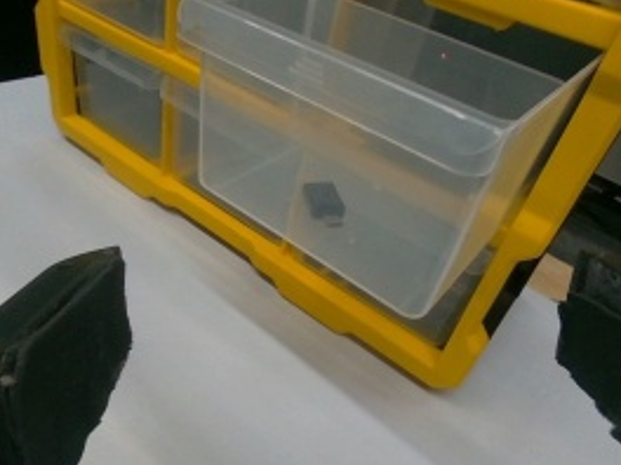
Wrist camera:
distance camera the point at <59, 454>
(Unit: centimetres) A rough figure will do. 7 cm.
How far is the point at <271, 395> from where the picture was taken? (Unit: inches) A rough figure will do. 11 in.
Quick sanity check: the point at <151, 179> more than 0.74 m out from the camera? No.
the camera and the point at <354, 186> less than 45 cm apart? Yes.
